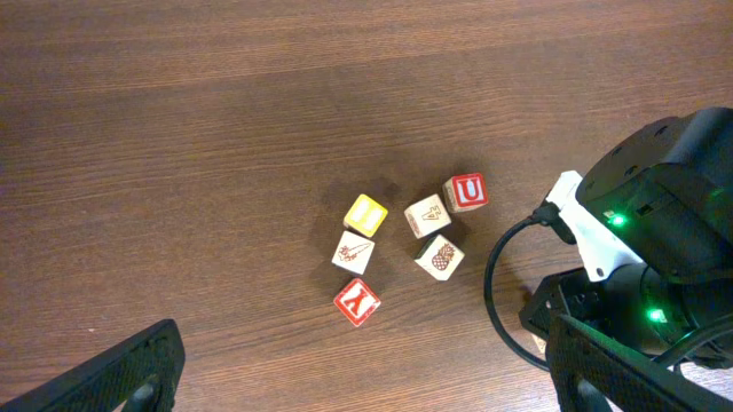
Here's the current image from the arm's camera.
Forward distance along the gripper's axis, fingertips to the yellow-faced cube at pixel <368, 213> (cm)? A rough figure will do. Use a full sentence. Counting only the direction the gripper points, the yellow-faced cube at pixel <368, 213> is ahead of the jaw tips by 23 cm.
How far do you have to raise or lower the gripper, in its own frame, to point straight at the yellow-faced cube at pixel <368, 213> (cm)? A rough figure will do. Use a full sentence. In the gripper's frame, the vertical correction needed to align with the yellow-faced cube at pixel <368, 213> is 8 cm down.
